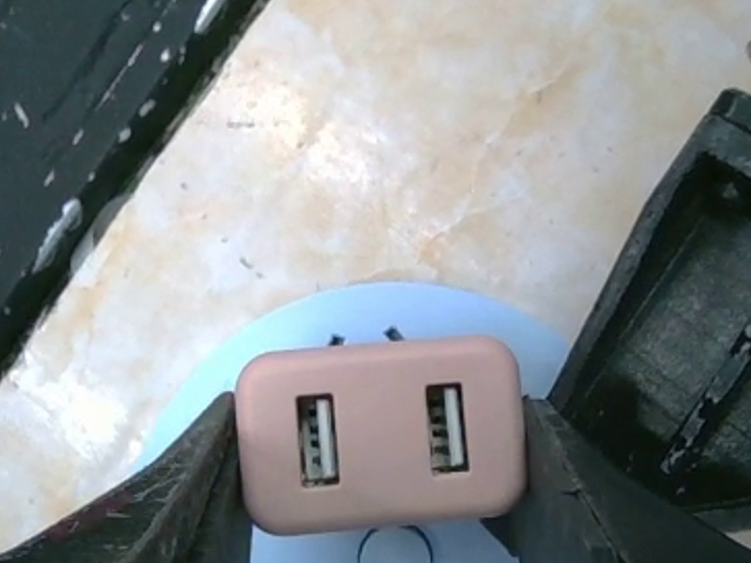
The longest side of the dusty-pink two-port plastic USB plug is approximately 4 cm.
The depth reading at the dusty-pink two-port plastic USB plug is 12 cm.
